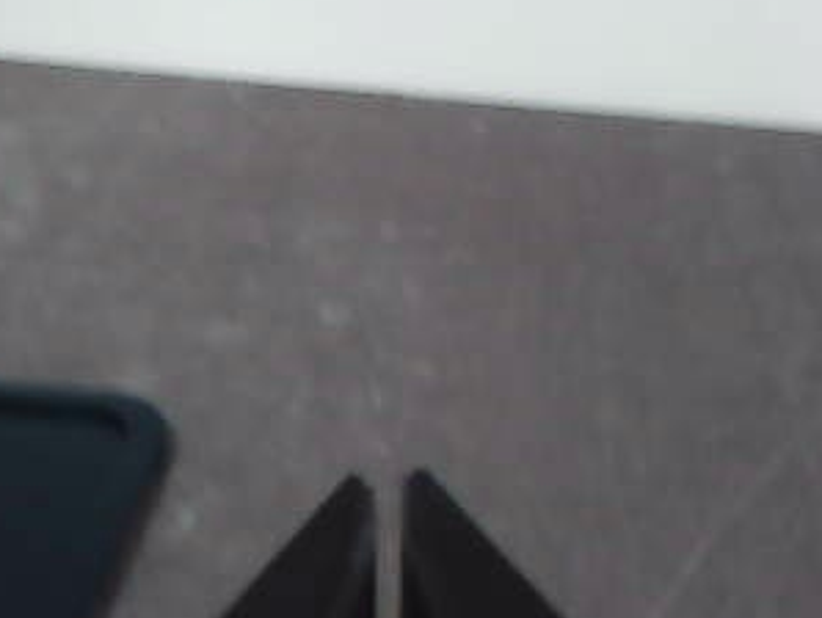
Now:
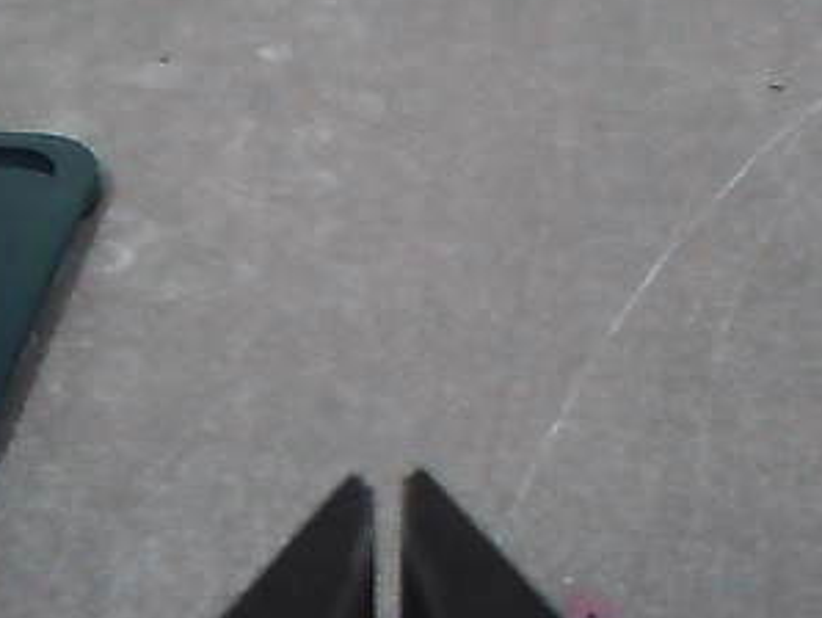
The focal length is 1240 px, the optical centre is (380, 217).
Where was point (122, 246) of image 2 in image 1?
[185, 510]
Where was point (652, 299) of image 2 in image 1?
[690, 592]
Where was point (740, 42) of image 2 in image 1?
[777, 324]
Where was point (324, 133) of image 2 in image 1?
[378, 401]
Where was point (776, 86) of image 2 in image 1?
[812, 372]
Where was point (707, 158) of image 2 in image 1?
[744, 445]
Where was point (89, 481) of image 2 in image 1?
out of view
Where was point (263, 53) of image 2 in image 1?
[324, 315]
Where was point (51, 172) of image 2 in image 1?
[123, 434]
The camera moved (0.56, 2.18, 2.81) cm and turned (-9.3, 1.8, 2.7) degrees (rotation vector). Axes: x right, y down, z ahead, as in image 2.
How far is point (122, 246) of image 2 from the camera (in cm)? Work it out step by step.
Match in image 1: (185, 510)
Lens distortion: small
With the camera's turn undone = (185, 510) rotated by (9.3, -1.8, -2.7) degrees = (159, 314)
Disparity in y = 314 - 246 = 68 px
Pixels from centre = 314 - 217 = 97 px
Depth = (focal length × move down - pixels from centre × move ahead) / disparity = (1240 × 2.18 - 97 × 2.81) / 68 = (2703.2 - 272.57) / 68 = 2430.63 / 68 = 35.7 cm
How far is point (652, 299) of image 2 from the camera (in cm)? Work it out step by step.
Match in image 1: (690, 592)
Lens distortion: small
With the camera's turn undone = (690, 592) rotated by (9.3, -1.8, -2.7) degrees = (651, 366)
Disparity in y = 366 - 299 = 67 px
Pixels from centre = 366 - 217 = 149 px
Depth = (focal length × move down - pixels from centre × move ahead) / disparity = (1240 × 2.18 - 149 × 2.81) / 67 = (2703.2 - 418.69) / 67 = 2284.51 / 67 = 34.1 cm
